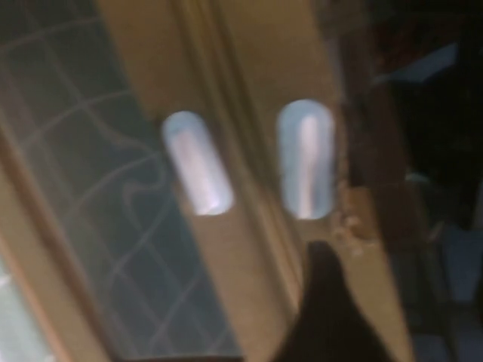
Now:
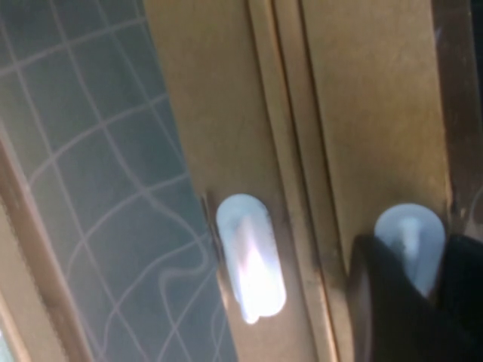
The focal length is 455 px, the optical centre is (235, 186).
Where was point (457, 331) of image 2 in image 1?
on the gripper
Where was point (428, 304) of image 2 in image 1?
on the gripper
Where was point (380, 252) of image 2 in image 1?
on the gripper
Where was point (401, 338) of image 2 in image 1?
on the gripper
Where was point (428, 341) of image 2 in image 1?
on the gripper
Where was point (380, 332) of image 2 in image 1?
on the gripper
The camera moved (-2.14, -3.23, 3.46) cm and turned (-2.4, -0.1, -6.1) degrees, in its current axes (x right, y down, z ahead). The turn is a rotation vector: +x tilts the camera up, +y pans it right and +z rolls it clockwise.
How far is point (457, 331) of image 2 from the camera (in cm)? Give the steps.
Same point in image 1: it moves with the camera, so can't triangulate
Estimated depth ~ 7.6 cm
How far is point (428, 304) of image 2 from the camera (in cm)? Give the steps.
Same point in image 1: it moves with the camera, so can't triangulate
Estimated depth ~ 8.4 cm
